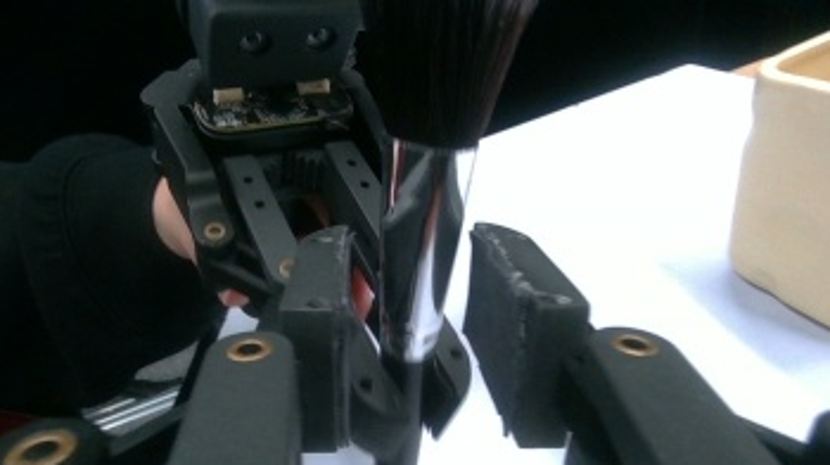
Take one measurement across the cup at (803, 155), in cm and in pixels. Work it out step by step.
True size ≈ 11.9 cm
Edge pixels: (803, 43), (803, 311)
Size in pixels = 311 − 43 = 268 px
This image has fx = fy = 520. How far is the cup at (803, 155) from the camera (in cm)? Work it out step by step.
Distance from the camera = focal length × true size ÷ size in pixels = 520 × 11.9 ÷ 268 = 23.1 cm
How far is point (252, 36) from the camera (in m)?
0.152
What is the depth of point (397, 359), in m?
0.117
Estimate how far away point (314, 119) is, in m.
0.159
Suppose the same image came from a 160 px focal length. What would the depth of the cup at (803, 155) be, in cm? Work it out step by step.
Distance from the camera = focal length × true size ÷ size in pixels = 160 × 11.9 ÷ 268 = 7.1 cm
